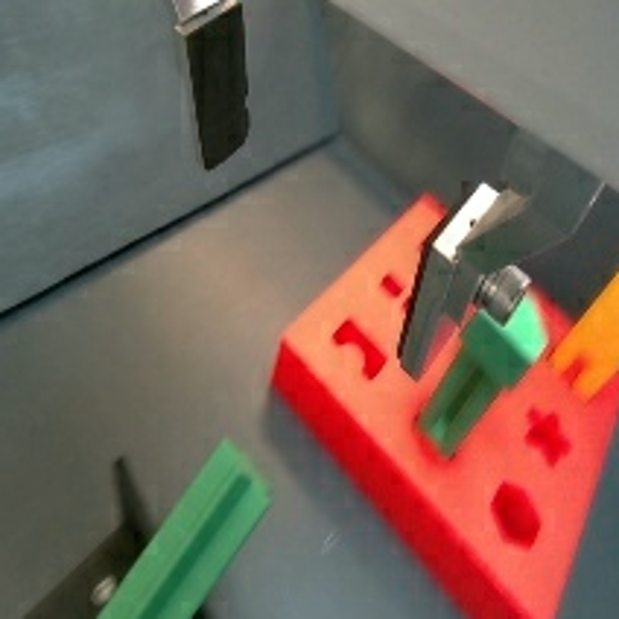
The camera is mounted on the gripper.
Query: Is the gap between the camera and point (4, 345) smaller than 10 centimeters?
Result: No.
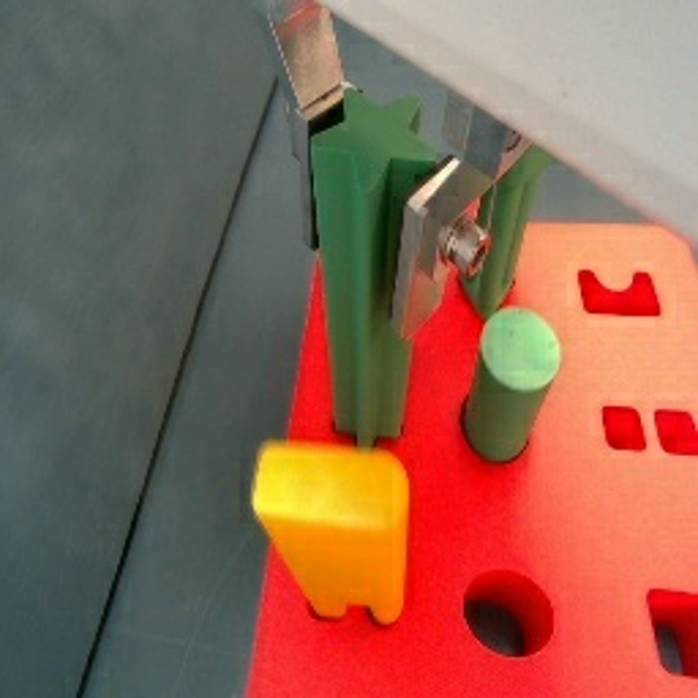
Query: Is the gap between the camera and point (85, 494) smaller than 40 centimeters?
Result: Yes.
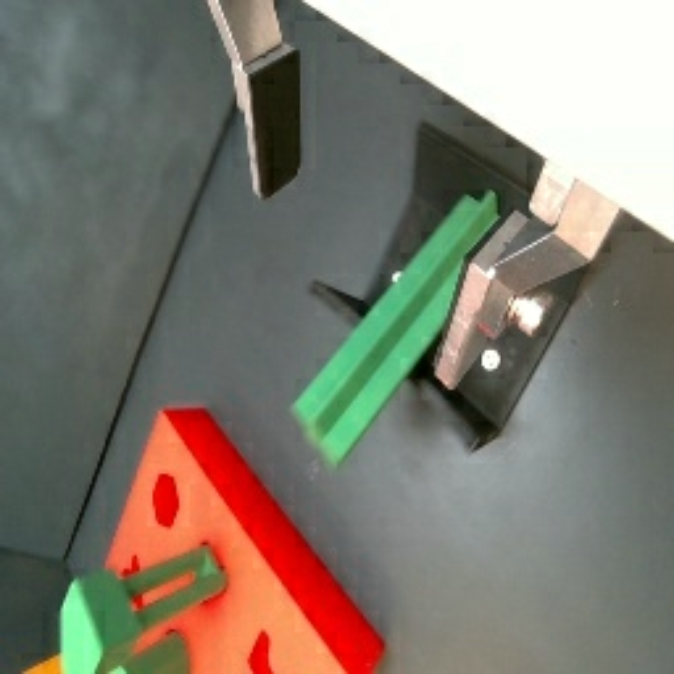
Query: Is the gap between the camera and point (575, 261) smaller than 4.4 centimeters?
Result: No.
